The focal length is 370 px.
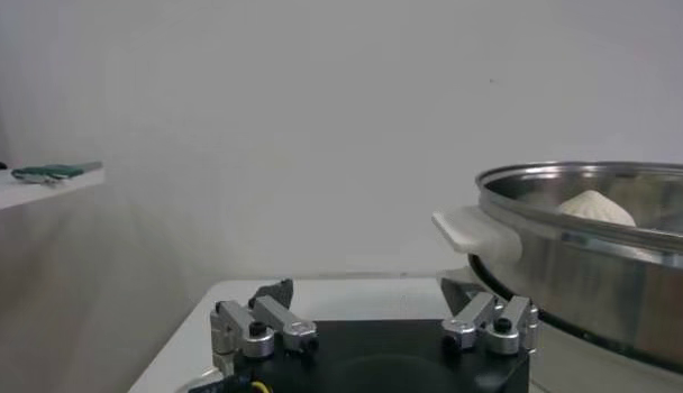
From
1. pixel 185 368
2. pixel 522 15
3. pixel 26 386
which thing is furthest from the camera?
pixel 26 386

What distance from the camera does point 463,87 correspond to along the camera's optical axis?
0.561 m

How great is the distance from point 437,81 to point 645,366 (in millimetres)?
458

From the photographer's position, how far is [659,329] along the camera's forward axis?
0.184m

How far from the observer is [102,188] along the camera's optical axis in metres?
0.631

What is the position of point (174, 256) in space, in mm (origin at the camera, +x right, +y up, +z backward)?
(-294, -106, -654)

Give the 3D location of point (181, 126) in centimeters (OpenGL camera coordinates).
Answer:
(-25.9, 11.3, -60.0)

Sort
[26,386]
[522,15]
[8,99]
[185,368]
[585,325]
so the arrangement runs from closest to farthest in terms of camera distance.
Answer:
1. [585,325]
2. [185,368]
3. [522,15]
4. [8,99]
5. [26,386]

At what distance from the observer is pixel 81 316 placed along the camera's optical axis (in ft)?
2.256

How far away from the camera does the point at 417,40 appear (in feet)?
1.803

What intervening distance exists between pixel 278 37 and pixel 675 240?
0.534m

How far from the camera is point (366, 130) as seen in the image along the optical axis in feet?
1.923

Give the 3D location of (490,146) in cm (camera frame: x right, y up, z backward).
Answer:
(23.7, 7.9, -58.1)

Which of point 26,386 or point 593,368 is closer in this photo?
point 593,368

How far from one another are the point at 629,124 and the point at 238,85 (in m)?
0.615

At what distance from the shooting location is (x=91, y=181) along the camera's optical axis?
0.496 metres

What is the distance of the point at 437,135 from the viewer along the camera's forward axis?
581 millimetres

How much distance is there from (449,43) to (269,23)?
10.75 inches

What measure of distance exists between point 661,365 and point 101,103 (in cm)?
72.9

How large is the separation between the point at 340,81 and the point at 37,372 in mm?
796

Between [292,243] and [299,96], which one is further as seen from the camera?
[292,243]

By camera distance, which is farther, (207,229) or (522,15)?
(207,229)

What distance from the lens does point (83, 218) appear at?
64.5 cm
